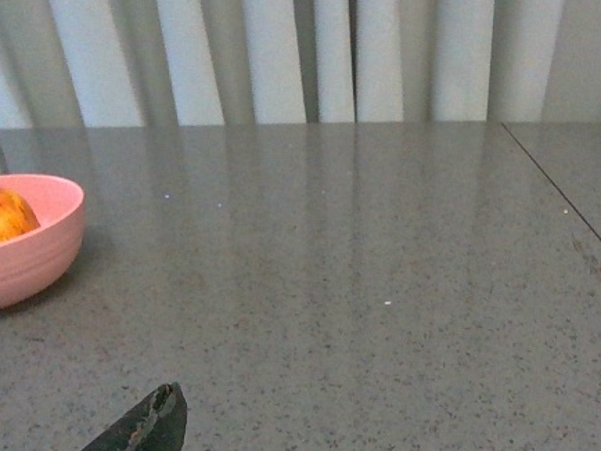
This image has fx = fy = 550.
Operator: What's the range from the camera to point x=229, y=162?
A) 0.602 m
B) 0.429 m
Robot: A) 0.602 m
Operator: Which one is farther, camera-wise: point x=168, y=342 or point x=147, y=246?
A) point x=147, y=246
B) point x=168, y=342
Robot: A) point x=147, y=246
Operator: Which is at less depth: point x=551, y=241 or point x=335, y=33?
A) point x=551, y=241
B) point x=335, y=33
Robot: A) point x=551, y=241
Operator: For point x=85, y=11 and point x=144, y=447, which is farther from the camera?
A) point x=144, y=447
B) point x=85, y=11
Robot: B) point x=85, y=11
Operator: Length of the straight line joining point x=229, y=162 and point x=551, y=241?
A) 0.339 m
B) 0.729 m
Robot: A) 0.339 m
